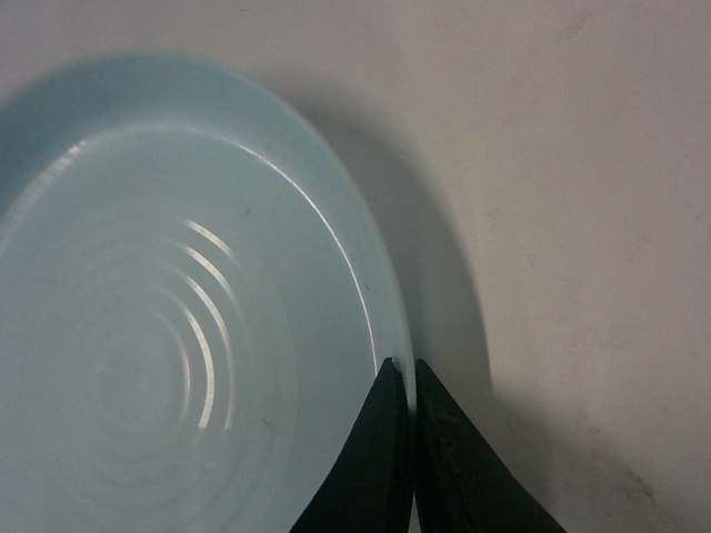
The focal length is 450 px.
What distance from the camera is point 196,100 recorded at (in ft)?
0.40

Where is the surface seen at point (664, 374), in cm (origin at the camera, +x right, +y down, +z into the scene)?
(5.7, 1.9, 8.4)

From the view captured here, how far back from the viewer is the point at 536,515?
6.0 cm

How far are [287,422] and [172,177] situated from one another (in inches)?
3.04

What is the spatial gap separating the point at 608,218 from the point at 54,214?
15.8 centimetres

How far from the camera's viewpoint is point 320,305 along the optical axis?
0.11 m

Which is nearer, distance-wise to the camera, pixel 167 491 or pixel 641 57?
pixel 641 57

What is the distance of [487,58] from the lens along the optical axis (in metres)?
0.10

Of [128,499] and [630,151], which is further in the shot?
[128,499]

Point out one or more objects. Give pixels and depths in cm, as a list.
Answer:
- blue tray (167, 333): 12.0 cm

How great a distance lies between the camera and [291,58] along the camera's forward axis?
121mm

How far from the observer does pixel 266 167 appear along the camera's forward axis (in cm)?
11.9

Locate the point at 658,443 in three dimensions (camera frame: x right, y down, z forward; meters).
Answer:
(0.056, 0.032, 0.084)

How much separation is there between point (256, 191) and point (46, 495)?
109 mm

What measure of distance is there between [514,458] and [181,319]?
0.09 metres

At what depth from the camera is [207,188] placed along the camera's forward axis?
0.408ft

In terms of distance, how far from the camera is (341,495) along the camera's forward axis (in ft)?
0.20
